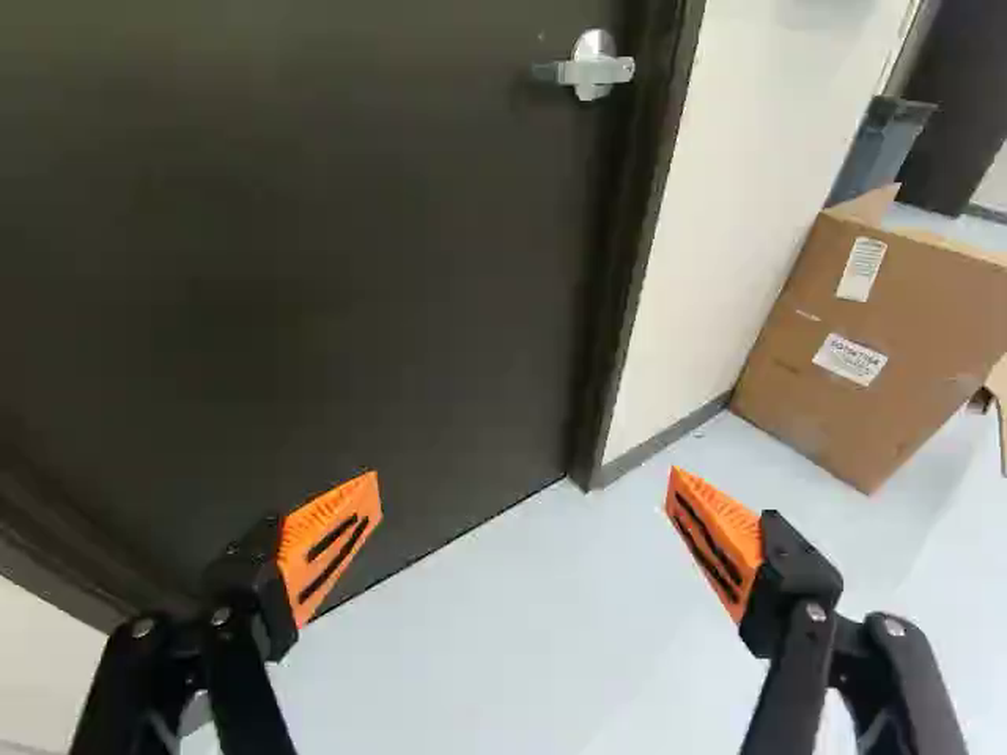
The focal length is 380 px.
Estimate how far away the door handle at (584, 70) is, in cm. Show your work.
Actual span ≈ 7.1 cm
Edge pixels: (573, 51), (601, 96)
Span in the image = √((601 - 573)² + (96 - 51)²) = 53 px
Depth = focal length · actual span / span in the image = 380 · 7.1 / 53 = 50.9 cm
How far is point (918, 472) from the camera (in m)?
1.25
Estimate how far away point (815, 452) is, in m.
1.24
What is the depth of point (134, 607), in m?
0.53
